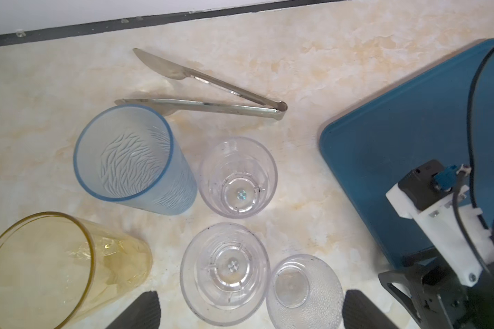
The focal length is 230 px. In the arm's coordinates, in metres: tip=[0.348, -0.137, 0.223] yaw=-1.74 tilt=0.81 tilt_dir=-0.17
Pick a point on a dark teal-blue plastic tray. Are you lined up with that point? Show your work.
Dark teal-blue plastic tray: pixel (407, 128)
Spot straight below the gripper: (249, 277)
Offset right in the image ≈ 0.237 m
Offset up in the image ≈ 0.192 m
Image right, in the arm's axes = (cos(yaw), sin(yaw)) = (cos(-1.74), sin(-1.74)) = (-0.168, -0.986)
Image up, in the arm's axes = (-sin(yaw), cos(yaw)) = (0.986, -0.168)
Move = offset right × image right + offset up × image up = 0.237 × (-0.168, -0.986) + 0.192 × (0.986, -0.168) = (0.149, -0.266) m
Target = tip + move = (0.348, -0.137) + (0.149, -0.266) = (0.497, -0.403) m
Length of the move = √(0.149² + (-0.266)²) = 0.305 m
Lined up (within 0.02 m)? 0.305 ≥ 0.02, so no
